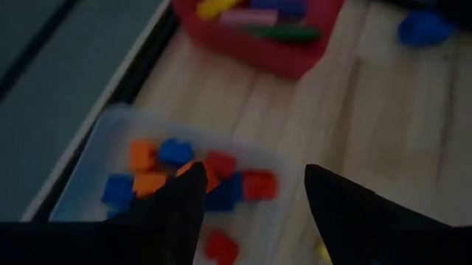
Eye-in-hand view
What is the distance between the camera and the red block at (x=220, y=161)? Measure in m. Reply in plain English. From the lens, the red block at (x=220, y=161) is about 0.247 m away.
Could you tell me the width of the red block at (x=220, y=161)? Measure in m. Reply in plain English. Width-wise, the red block at (x=220, y=161) comes in at 0.022 m.
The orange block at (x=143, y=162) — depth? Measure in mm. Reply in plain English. The orange block at (x=143, y=162) appears at a camera distance of 243 mm.
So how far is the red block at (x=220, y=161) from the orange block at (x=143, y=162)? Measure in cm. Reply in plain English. A straight line from the red block at (x=220, y=161) to the orange block at (x=143, y=162) would be 7.8 cm long.
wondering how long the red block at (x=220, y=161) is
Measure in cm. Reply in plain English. The overall length of the red block at (x=220, y=161) works out to 3.2 cm.
